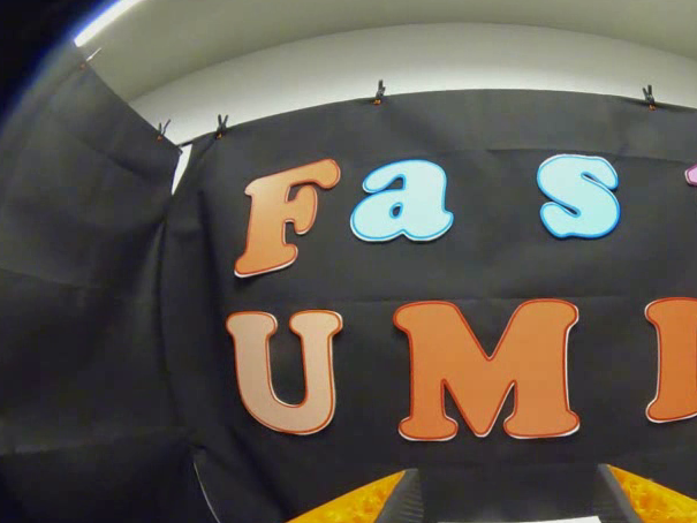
In camera coordinates, the spot at (187, 277) has a depth of 105.9 cm.
In camera coordinates, the spot at (446, 393) has a depth of 69.2 cm.
In camera coordinates, the spot at (369, 148) has a depth of 100.3 cm.
In camera coordinates, the spot at (499, 477) has a depth of 59.0 cm.
In camera coordinates, the spot at (487, 347) has a depth of 68.6 cm.
In camera coordinates, the spot at (376, 295) has a depth of 81.6 cm.
The spot at (270, 349) has a depth from the camera of 87.8 cm.
A string stretched from the spot at (187, 277) to the spot at (499, 477) would measure 102.6 cm.
